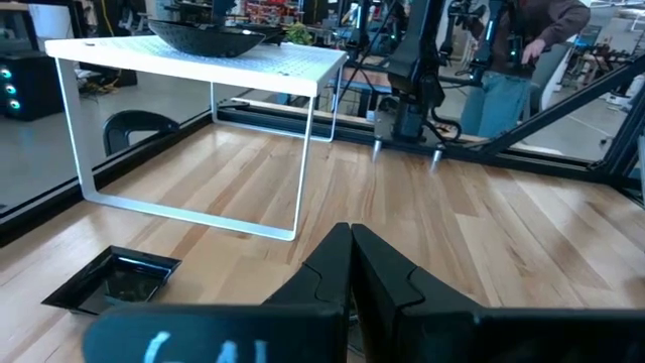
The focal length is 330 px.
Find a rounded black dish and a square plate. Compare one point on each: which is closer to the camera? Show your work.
Rounded black dish: at (200, 39), depth ~ 28.9 cm
Square plate: at (124, 276), depth ~ 24.9 cm
Depths: 24.9 < 28.9
Closer: square plate
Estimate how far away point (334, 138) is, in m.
0.612
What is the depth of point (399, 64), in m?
0.542
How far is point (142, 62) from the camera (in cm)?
27.0
